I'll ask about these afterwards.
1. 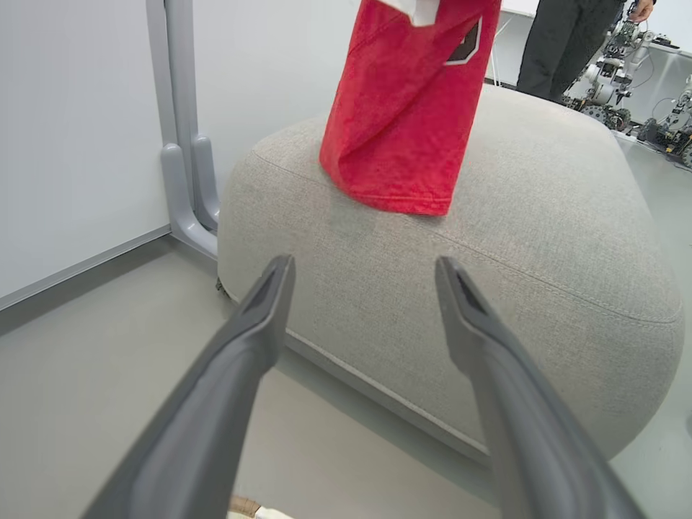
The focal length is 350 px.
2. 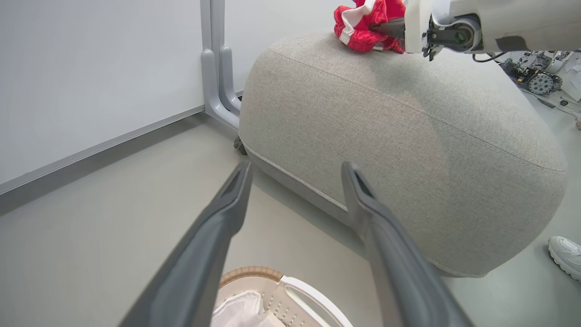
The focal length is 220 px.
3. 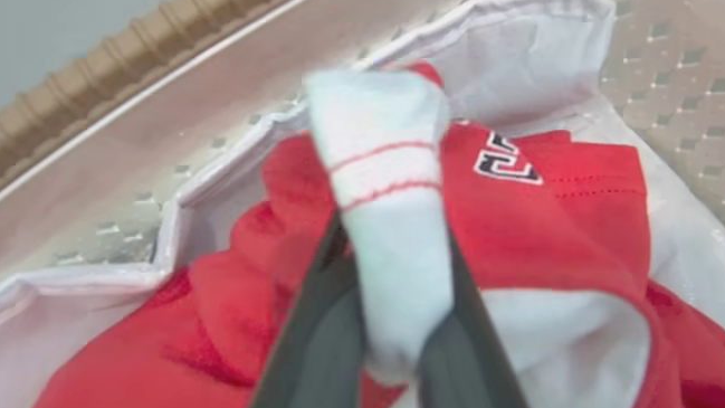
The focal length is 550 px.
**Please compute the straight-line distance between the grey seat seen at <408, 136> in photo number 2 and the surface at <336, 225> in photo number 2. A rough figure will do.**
Around 12 inches.

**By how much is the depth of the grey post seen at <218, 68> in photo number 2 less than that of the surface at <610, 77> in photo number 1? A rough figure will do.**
72 inches.

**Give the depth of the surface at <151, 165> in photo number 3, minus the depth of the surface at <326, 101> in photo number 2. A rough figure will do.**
-8 inches.

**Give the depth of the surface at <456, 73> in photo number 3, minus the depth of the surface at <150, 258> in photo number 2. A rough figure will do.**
-8 inches.

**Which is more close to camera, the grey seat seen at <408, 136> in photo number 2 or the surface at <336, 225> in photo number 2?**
The grey seat seen at <408, 136> in photo number 2.

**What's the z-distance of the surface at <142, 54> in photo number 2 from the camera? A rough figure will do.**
Around 18 inches.

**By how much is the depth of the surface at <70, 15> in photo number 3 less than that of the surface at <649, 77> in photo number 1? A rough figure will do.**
92 inches.

